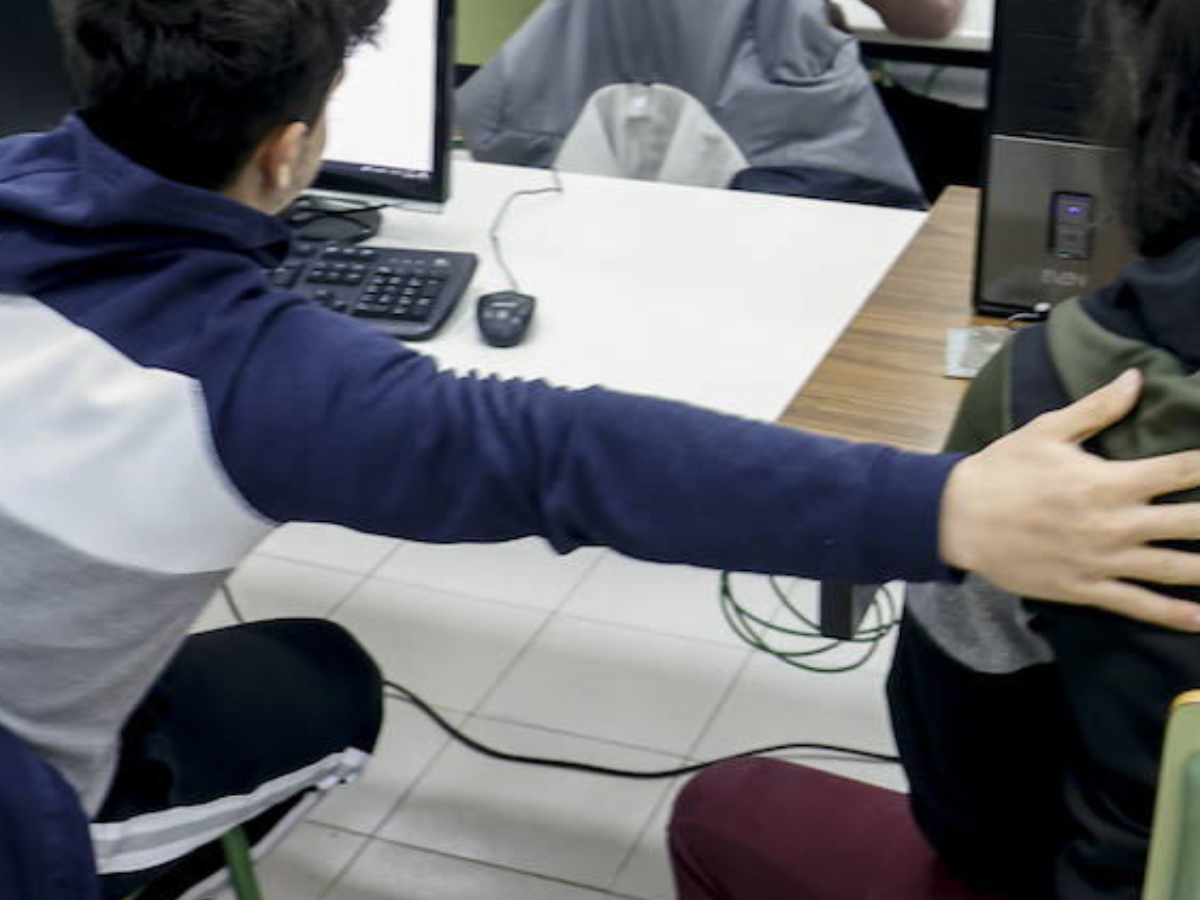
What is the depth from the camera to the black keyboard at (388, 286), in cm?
216.8
